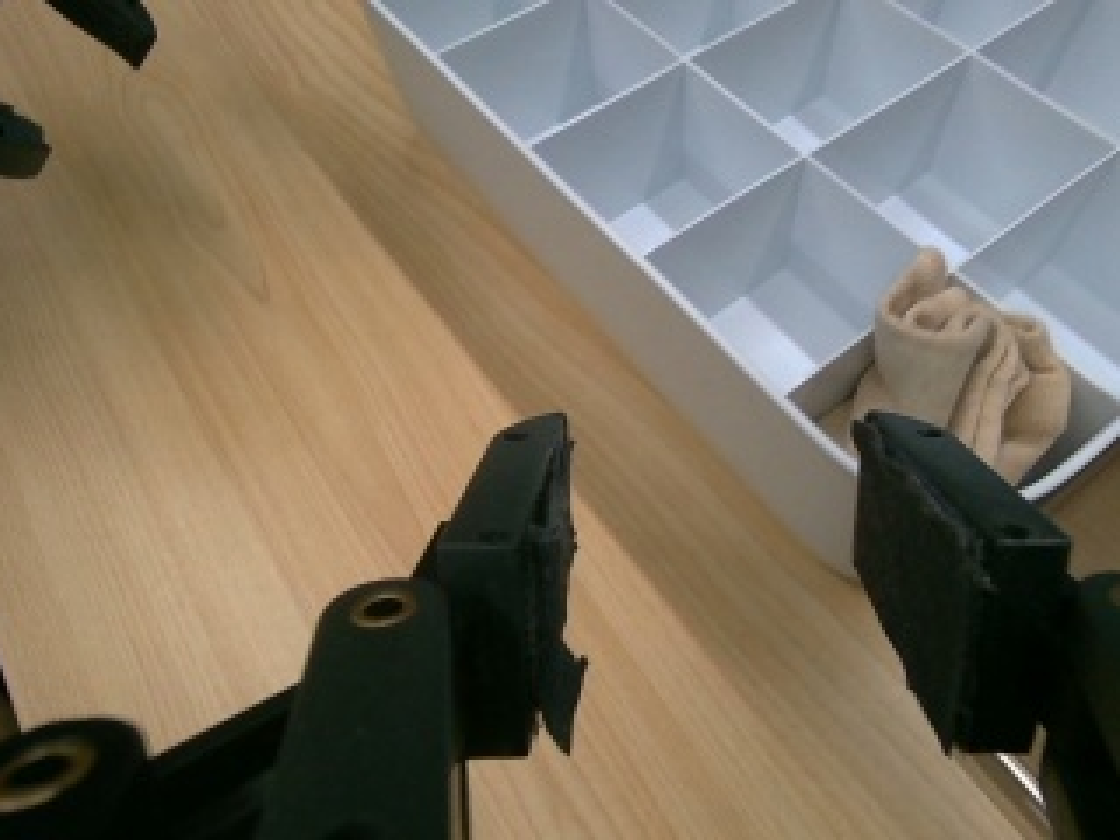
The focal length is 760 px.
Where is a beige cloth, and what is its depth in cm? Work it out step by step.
Pixel: (967, 372)
Edge pixels: (875, 340), (1061, 430)
Span in the image = sqrt((1061 - 875)^2 + (430 - 340)^2) = 207 px
Real span: about 5.8 cm
Depth = focal length * real span / span in the image = 760 * 5.8 / 207 = 21.3 cm
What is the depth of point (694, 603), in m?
0.236
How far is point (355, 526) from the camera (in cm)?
25.1
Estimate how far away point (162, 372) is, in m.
0.283
